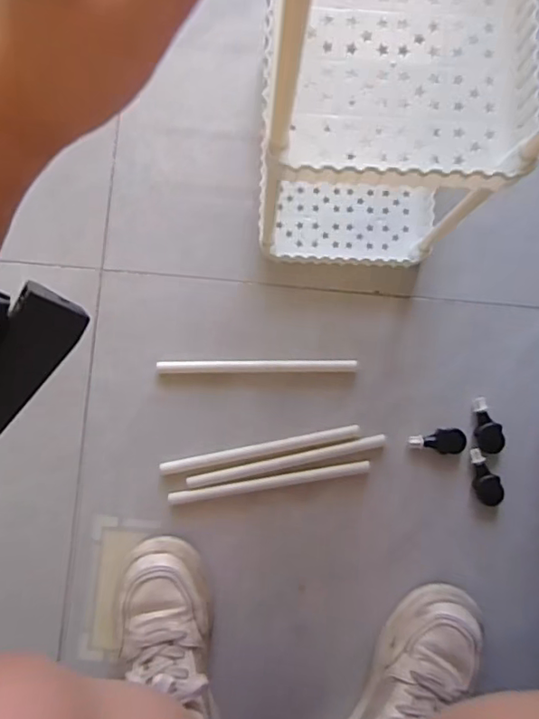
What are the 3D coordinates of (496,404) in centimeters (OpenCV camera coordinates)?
(26.0, 5.1, 63.4)

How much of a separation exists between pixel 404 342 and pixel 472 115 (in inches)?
10.85

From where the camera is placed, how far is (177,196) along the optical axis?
66.6 centimetres

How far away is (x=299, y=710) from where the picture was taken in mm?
610

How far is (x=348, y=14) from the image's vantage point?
0.427 m

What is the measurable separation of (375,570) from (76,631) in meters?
0.343

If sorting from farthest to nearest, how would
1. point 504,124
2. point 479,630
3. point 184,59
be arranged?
point 184,59, point 479,630, point 504,124

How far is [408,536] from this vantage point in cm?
62.7

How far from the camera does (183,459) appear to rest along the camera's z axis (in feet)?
2.075

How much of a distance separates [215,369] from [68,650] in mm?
352

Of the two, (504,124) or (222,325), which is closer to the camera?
(504,124)

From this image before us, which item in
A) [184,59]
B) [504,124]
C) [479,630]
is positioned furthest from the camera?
[184,59]

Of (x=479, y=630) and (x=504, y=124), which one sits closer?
(x=504, y=124)

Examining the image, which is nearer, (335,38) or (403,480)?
(335,38)

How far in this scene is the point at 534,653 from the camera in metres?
0.602

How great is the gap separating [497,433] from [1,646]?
0.646 m

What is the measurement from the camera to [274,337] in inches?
25.47

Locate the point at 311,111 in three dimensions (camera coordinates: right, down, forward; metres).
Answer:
(0.032, -0.187, 0.418)

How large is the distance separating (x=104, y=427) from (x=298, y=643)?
12.88 inches

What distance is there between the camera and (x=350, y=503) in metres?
0.631

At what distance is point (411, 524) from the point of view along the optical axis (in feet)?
2.060

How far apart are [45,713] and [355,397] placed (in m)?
0.457

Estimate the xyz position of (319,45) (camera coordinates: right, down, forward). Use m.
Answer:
(0.039, -0.241, 0.426)
